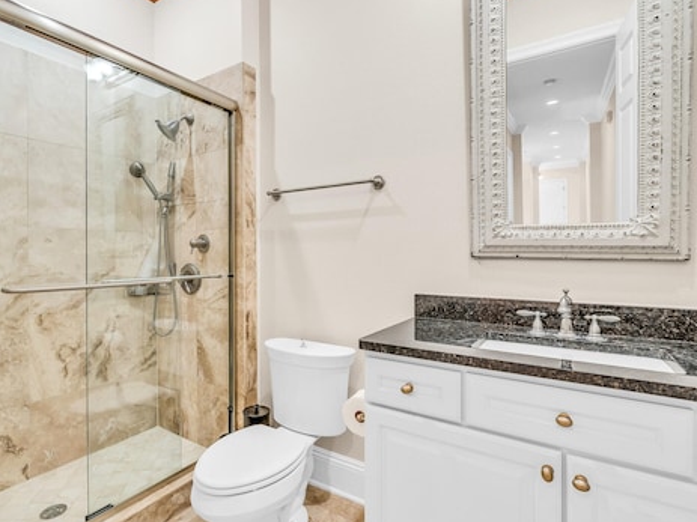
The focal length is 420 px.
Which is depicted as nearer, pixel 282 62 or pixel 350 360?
pixel 350 360

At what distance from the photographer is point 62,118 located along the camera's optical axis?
182 centimetres

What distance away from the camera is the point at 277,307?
2104 mm

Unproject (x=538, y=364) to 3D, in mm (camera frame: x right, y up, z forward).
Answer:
(440, -245, 1044)

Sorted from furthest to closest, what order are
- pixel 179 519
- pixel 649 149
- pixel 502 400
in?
pixel 179 519 > pixel 649 149 > pixel 502 400

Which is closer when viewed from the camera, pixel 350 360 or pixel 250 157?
pixel 350 360

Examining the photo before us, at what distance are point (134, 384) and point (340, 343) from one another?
1.03 m

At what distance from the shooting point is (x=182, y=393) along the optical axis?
207 cm

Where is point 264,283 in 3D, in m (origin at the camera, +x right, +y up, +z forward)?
(-0.44, -0.11, 2.12)

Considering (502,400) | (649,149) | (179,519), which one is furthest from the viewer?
(179,519)

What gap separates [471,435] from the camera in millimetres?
1117

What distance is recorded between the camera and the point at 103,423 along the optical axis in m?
1.86

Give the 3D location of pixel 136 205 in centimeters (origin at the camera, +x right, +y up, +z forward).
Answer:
(-101, 26, 192)

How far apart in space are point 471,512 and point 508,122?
1.23 m

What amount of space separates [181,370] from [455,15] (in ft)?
6.48

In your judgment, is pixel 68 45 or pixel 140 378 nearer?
pixel 68 45

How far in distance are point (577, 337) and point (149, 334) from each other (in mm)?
1788

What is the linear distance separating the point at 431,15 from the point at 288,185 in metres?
0.92

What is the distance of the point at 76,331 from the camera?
192 cm

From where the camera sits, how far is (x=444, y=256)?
5.49 feet

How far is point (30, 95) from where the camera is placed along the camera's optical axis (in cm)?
172

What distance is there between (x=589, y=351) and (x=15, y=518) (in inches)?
81.3

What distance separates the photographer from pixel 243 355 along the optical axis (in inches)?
80.7
